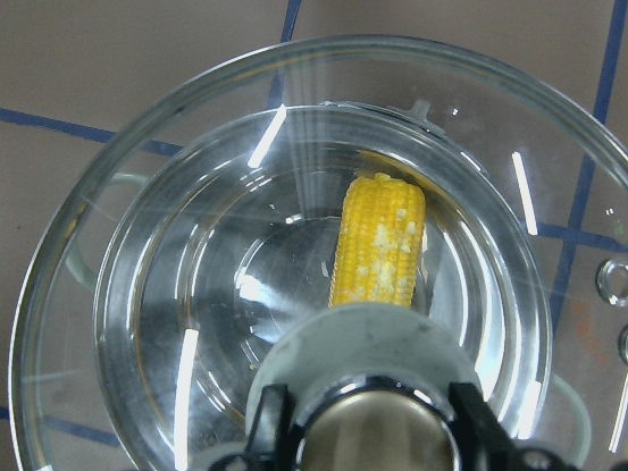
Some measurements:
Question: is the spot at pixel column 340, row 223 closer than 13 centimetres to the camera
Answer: No

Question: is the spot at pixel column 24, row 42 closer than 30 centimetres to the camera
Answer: No

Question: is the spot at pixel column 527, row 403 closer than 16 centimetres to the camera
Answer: No

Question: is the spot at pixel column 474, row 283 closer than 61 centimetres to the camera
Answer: Yes

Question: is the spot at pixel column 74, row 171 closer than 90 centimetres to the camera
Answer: Yes

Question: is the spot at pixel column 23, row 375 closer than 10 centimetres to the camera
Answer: No

